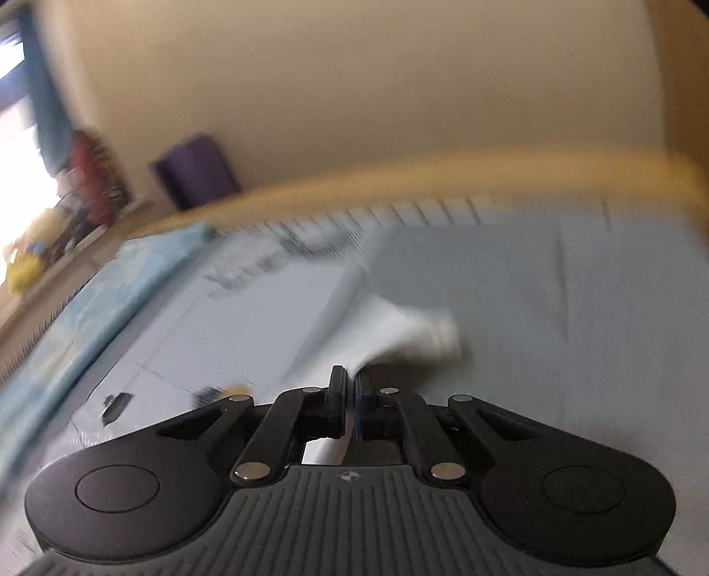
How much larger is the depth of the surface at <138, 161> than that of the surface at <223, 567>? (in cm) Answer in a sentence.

Measured from the camera, the surface at <138, 161> sits behind the surface at <223, 567> by 94.8 centimeters.

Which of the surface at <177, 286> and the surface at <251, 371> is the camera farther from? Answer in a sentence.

Between the surface at <177, 286> and the surface at <251, 371>, the greater distance from the camera belongs to the surface at <177, 286>.

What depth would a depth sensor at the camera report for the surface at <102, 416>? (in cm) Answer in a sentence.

The estimated depth of the surface at <102, 416> from the camera is 30.7 centimeters.

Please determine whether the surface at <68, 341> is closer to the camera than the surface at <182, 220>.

Yes

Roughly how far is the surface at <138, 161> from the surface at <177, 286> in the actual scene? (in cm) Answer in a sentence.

The distance separating the surface at <138, 161> and the surface at <177, 286> is roughly 85.2 centimeters.

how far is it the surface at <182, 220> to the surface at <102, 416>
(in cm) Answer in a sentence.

In the real scene, the surface at <182, 220> and the surface at <102, 416> are separated by 54.8 centimeters, point to point.

